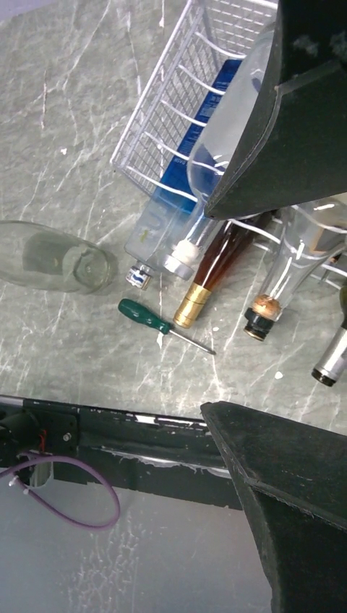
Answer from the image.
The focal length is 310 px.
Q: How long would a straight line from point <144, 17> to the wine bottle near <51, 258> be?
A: 43.5 cm
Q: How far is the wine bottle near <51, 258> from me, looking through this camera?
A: 37.4 cm
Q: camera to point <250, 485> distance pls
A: 8.8 cm
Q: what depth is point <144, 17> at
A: 49.9 cm
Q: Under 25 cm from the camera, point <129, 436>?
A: nope
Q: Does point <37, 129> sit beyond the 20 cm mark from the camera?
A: yep
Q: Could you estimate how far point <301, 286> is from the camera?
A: 42.2 cm
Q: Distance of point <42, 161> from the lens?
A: 55.4 cm
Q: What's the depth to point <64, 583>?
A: 52.3 cm
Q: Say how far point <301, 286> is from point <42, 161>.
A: 48.4 cm
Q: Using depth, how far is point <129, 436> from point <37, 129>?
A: 55.4 cm
